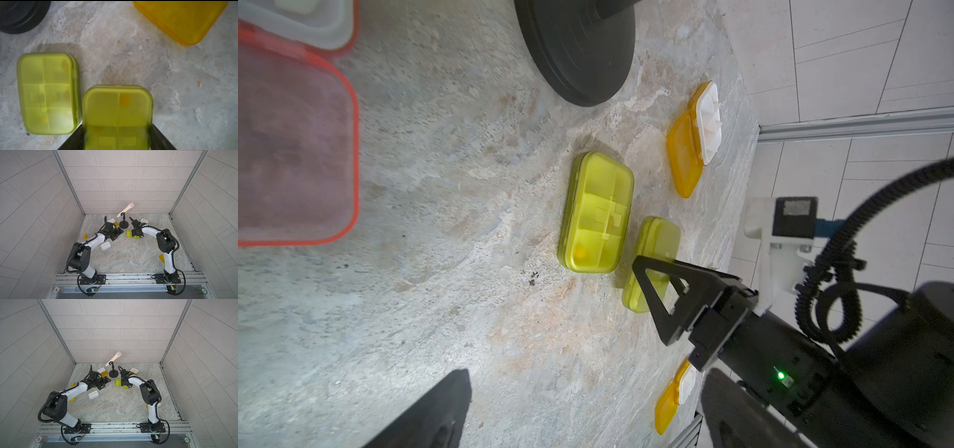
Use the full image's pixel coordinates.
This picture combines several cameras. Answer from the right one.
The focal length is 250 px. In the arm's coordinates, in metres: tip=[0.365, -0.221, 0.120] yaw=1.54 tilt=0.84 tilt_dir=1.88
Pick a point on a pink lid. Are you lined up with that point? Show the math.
Pink lid: at (297, 155)
Where the gripper would land if lowered vertically: (472, 293)
Gap right in the image ≈ -0.062 m
Gap up in the image ≈ 0.079 m
Image right, in the arm's axes = (cos(yaw), sin(yaw)) = (cos(1.54), sin(1.54)) = (0.031, 1.000)
Image up, in the arm's axes = (-sin(yaw), cos(yaw)) = (-1.000, 0.031)
Move = gap right · image right + gap up · image up = -0.062 · (0.031, 1.000) + 0.079 · (-1.000, 0.031) = (-0.081, -0.060) m
New position = tip + move = (0.365, -0.221) + (-0.081, -0.060) = (0.284, -0.281) m
Length of the move = √((-0.081)² + (-0.060)²) = 0.101 m
Lined up (within 0.02 m)? 0.101 ≥ 0.02, so no
